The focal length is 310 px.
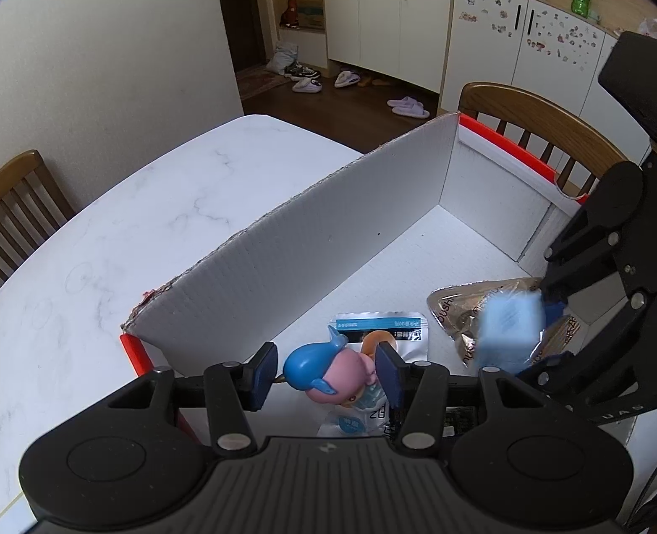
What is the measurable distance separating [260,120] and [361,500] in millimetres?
473

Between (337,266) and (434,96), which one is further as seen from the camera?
(434,96)

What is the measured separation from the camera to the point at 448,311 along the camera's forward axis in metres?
0.224

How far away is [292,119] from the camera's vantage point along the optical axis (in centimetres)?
182.2

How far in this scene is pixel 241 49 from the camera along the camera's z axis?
2.256 m

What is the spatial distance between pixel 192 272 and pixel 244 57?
299.3 cm

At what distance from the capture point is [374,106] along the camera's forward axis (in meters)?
1.873

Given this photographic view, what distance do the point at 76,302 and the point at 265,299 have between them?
24.2 cm

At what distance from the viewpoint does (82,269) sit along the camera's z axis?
0.283 meters

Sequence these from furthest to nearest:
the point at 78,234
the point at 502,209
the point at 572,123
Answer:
the point at 572,123 → the point at 78,234 → the point at 502,209

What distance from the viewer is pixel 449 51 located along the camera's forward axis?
53.97 inches

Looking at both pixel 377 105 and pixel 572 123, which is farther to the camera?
pixel 377 105

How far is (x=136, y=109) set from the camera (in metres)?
0.770

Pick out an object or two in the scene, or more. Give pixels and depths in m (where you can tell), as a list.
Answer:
- white marble table (120, 229): 0.313 m
- white cardboard box (313, 229): 0.186 m
- light blue box (509, 332)

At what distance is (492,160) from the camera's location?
220 mm

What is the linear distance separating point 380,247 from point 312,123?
175.1cm

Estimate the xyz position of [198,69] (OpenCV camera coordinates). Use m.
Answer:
(-0.436, -0.667, 0.846)

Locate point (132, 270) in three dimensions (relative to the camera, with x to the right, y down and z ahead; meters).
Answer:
(-0.200, 0.002, 0.278)
